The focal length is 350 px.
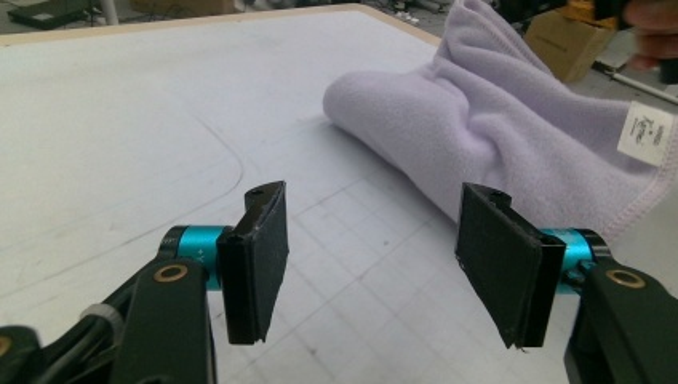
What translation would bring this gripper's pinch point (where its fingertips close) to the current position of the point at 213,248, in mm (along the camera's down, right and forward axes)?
(5, -37, -37)

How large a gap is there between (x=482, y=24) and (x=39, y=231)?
0.943 feet

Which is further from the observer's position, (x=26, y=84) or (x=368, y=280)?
(x=26, y=84)

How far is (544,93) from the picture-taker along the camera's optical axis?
0.21 m

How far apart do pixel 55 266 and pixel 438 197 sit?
18.6 cm

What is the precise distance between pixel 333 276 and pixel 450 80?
0.15 metres

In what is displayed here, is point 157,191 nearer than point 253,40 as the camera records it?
Yes

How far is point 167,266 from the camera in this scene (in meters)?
0.07

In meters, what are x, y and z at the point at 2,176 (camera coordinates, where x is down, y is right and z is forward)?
(-0.008, -0.168, 0.172)

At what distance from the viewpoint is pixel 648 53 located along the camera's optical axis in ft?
0.83

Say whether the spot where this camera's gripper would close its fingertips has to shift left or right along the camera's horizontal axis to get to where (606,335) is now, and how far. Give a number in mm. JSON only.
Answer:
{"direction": "right", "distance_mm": 35}

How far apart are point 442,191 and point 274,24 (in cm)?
30.3

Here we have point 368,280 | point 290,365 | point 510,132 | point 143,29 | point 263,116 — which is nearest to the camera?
point 290,365

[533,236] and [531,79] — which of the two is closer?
[533,236]

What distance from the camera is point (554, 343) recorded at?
0.522 feet

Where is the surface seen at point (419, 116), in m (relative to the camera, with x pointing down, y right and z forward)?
(-0.044, 0.047, 0.201)

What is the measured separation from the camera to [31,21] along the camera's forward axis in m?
1.58

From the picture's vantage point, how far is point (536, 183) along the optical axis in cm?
17.3

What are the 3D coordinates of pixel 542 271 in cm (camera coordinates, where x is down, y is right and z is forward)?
(1.6, 4.0, 6.8)

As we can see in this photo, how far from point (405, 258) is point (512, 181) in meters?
0.07

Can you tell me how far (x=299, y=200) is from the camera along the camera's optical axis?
19.7 centimetres

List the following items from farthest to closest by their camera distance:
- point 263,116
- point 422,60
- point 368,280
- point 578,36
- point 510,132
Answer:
point 578,36 > point 422,60 > point 263,116 > point 510,132 > point 368,280

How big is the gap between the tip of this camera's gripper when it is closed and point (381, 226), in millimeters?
82

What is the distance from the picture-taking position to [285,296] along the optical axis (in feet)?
0.50

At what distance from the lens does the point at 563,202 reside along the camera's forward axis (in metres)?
0.17

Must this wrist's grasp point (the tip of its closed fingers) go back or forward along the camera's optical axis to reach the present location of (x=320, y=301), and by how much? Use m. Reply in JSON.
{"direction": "forward", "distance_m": 0.040}

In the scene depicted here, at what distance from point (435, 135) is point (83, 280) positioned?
0.594 ft
